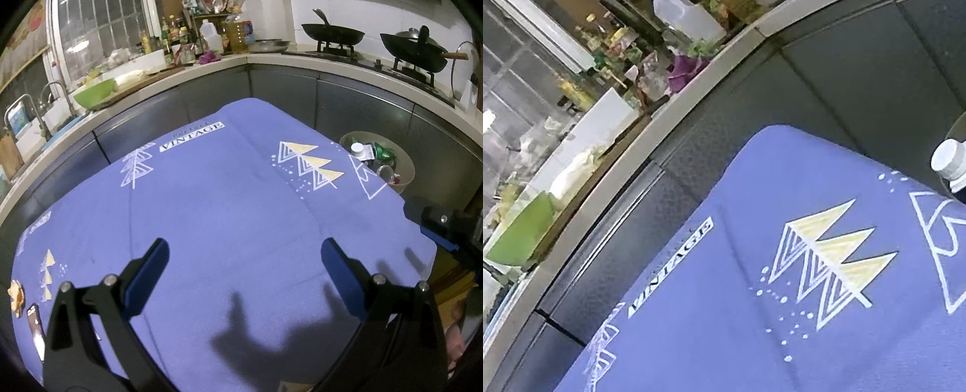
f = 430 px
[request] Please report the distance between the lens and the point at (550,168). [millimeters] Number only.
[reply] 1259
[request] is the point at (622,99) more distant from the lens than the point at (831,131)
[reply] Yes.
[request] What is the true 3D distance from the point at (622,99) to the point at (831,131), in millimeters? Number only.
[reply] 675
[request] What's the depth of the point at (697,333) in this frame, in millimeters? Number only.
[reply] 371
